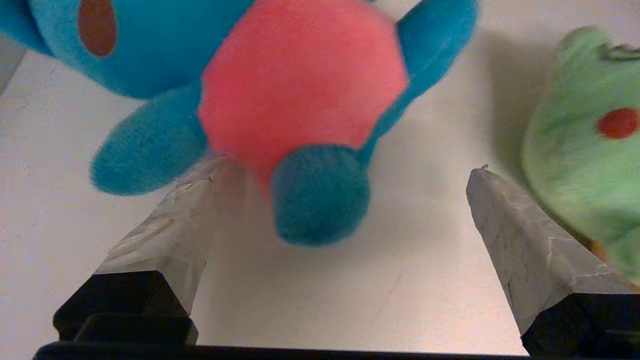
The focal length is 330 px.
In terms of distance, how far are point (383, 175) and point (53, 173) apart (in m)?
0.16

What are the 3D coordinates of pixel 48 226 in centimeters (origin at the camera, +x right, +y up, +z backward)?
(-12.1, -1.9, -14.2)

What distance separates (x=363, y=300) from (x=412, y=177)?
0.237ft

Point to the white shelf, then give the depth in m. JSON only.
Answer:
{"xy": [349, 300], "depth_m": 0.158}

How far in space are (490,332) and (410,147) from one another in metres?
0.11

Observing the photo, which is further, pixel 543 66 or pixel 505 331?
pixel 543 66

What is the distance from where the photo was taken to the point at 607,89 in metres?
0.15

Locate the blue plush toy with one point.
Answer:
(300,85)

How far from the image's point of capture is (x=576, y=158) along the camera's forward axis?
6.34 inches

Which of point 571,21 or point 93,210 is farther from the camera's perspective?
point 571,21

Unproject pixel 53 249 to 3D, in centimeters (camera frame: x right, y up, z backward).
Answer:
(-11.7, -2.9, -14.0)

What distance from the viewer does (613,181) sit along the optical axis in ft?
0.49

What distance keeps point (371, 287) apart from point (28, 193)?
0.540ft

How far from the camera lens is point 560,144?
168mm

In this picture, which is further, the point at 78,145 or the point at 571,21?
the point at 571,21

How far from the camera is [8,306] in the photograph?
0.431ft

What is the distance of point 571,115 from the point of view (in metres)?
0.17

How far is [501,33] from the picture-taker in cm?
22.8

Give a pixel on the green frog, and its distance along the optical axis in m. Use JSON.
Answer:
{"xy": [585, 165], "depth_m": 0.158}

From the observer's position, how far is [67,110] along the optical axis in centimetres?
15.5
